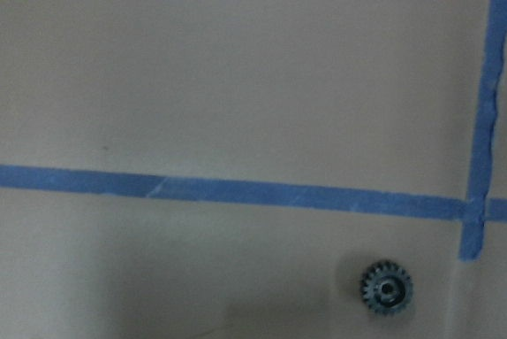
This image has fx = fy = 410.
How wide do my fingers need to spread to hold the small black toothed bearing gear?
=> 0.9 in
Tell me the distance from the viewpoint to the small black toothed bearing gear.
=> 7.0 in
